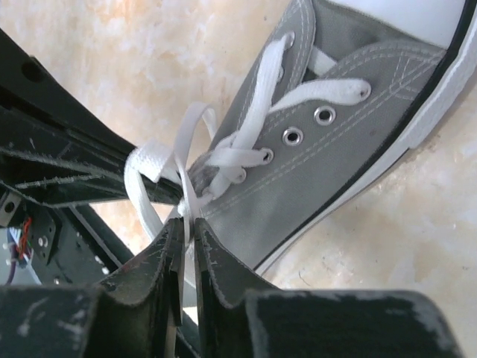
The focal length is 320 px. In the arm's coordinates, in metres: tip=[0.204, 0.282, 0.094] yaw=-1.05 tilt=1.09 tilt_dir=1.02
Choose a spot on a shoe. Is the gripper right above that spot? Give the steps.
Shoe: at (361, 70)
Spot straight below the gripper: (187, 225)
Offset right in the picture ≈ 0.066 m
Offset up in the picture ≈ 0.066 m
Picture right, in the arm's axes = (cos(yaw), sin(yaw)) = (cos(-1.05), sin(-1.05)) = (0.498, -0.867)
Picture up, in the arm's axes = (-sin(yaw), cos(yaw)) = (0.867, 0.498)
Move = offset right × picture right + offset up × picture up = 0.066 × (0.498, -0.867) + 0.066 × (0.867, 0.498) = (0.090, -0.024) m
Goal = tip + move = (0.204, 0.282) + (0.090, -0.024) = (0.294, 0.258) m
Length of the move = √(0.090² + (-0.024)²) = 0.093 m
Lined up (within 0.02 m)? 0.093 ≥ 0.02, so no
